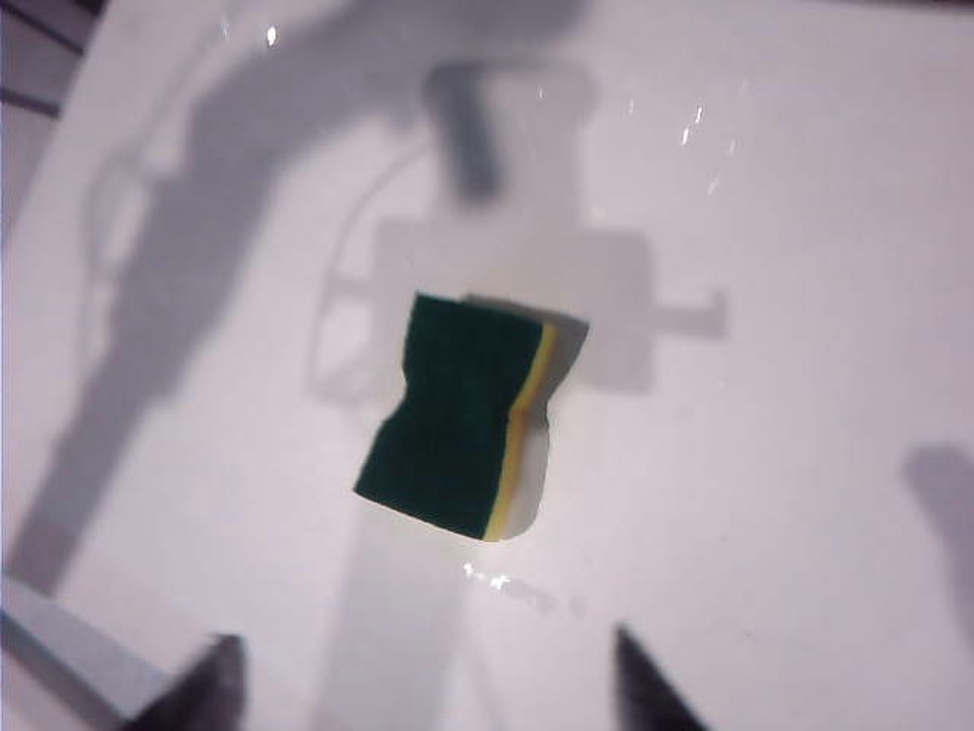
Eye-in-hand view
physical length of the sponge @ (495, 354)	99 millimetres.
the sponge @ (495, 354) aperture needed	59 millimetres.
